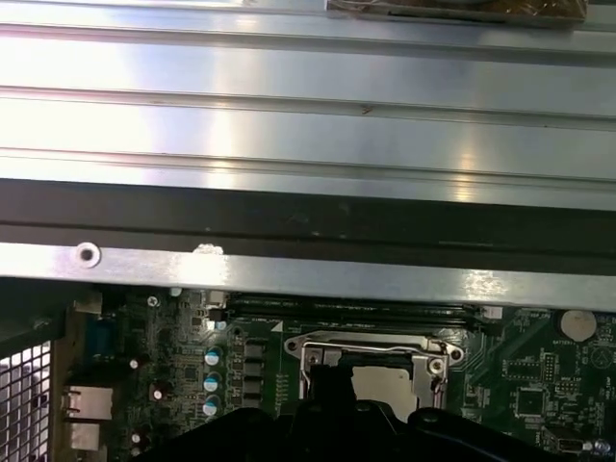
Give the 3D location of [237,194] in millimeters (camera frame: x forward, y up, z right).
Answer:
(69, 7, -12)

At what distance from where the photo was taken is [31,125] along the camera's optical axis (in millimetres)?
245

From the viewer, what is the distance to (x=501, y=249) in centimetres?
6.9

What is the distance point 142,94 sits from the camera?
24.5cm

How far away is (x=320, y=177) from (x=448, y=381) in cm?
14.3

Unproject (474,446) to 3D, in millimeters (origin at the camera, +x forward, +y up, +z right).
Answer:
(94, -52, 42)

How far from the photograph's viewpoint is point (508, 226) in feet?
0.224

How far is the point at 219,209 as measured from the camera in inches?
2.72

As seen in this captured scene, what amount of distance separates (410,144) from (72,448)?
0.255 m

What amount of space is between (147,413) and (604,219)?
0.237 meters

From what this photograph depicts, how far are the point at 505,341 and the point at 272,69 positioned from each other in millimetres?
216

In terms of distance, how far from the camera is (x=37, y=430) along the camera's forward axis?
17.8 centimetres

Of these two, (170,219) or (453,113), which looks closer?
(170,219)

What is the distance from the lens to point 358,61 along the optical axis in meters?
0.242

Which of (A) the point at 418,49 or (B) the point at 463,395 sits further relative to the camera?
(A) the point at 418,49

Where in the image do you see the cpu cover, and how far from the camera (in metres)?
(371, 339), 0.216 metres

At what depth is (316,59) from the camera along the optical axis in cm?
24.2

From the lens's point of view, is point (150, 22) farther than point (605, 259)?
Yes
